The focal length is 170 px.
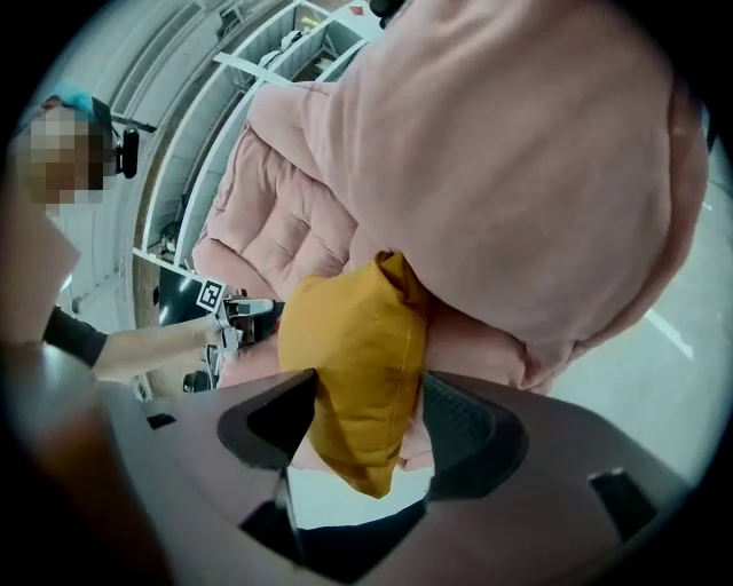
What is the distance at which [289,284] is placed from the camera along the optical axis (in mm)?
458

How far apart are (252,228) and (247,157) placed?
20.5cm

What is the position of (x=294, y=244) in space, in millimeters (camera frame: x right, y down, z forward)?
(-207, -127, 451)

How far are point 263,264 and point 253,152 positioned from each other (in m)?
0.326

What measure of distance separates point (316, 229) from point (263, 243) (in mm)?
189

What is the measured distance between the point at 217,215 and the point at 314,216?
13.83 inches

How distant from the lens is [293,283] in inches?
17.82

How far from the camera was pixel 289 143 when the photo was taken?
0.962 ft

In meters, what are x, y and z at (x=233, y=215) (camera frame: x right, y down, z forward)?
(-0.407, -0.222, 0.414)

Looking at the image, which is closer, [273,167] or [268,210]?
[273,167]

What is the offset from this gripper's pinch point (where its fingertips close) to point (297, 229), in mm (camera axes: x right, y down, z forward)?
(-188, -217, 327)

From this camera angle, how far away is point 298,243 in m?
0.451

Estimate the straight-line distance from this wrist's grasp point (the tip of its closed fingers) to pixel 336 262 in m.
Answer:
0.350

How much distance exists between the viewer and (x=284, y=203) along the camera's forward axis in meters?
0.407

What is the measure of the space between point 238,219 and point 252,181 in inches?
4.73

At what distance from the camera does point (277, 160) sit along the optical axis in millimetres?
362

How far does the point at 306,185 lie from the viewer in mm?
370

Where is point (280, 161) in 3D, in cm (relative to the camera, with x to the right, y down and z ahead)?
(-23.5, -33.8, 36.3)

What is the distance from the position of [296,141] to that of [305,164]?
0.055m

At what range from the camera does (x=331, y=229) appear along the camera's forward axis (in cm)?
38.5

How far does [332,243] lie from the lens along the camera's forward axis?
0.400m
